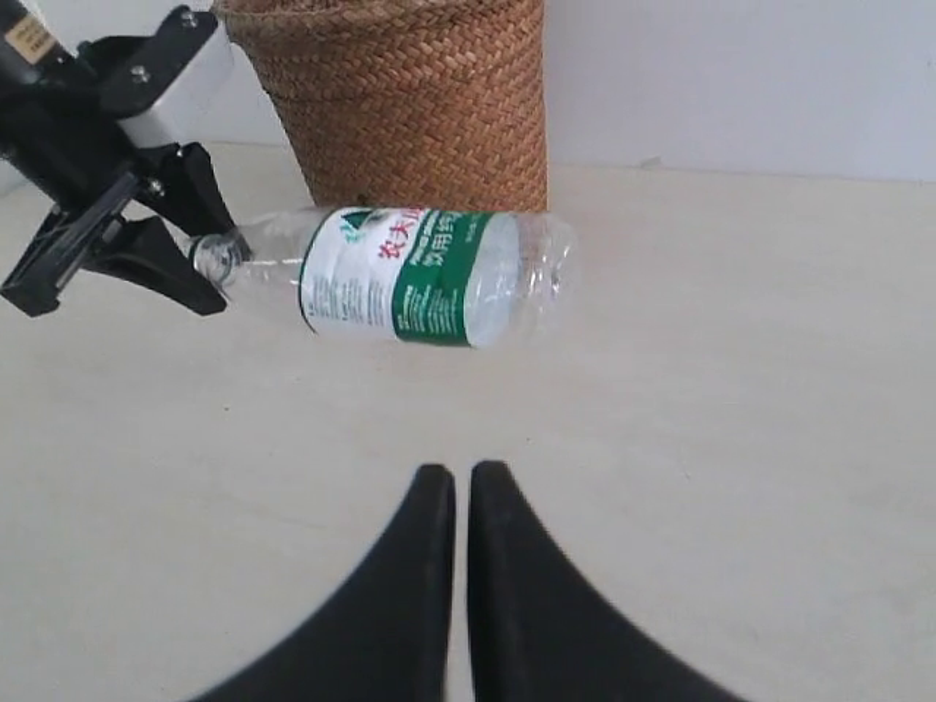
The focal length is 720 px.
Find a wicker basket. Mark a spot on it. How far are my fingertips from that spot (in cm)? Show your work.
Where the fingertips would meet: at (462, 513), depth ~ 12.0 cm
Wicker basket: at (407, 101), depth ~ 48.0 cm
Forward = object depth - fingertip depth = 48.0 - 12.0 = 36.0 cm
Right of the fingertips ~ -3.8 cm
Down from the fingertips ~ -17.8 cm
Straight-line distance = sqrt(forward**2 + right**2 + down**2) = sqrt(36.0**2 + (-3.8)**2 + (-17.8)**2) = 40.3 cm
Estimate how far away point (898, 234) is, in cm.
55.5
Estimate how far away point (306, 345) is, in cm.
58.6
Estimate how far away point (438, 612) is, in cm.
7.5
